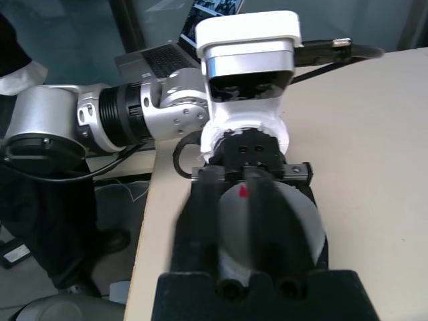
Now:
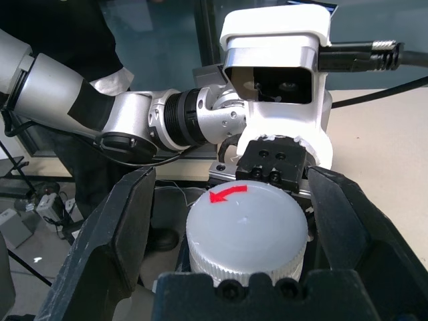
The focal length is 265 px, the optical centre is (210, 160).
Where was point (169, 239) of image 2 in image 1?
[119, 239]
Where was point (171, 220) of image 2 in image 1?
[119, 219]
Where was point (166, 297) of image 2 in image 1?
on the gripper
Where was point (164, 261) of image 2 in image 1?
[119, 263]
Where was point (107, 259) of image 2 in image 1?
on the gripper
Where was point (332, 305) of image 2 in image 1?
on the gripper
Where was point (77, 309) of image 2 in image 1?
on the gripper
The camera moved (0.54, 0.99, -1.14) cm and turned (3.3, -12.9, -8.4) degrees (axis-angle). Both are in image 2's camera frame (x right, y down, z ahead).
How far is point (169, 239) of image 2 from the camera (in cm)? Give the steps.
Same point in image 1: (119, 239)
Lens distortion: small
Corrected for the turn = (119, 239) rotated by (-3.3, 12.9, 8.4) degrees = (170, 242)
Shift in y = 242 - 239 = 3 px, too small to triangulate
Depth ≈ 99.5 cm
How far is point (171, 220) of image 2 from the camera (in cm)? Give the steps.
Same point in image 1: (119, 219)
Lens distortion: small
Corrected for the turn = (119, 219) rotated by (-3.3, 12.9, 8.4) degrees = (173, 222)
Shift in x = 173 - 171 = 2 px, too small to triangulate
Depth ≈ 107.2 cm
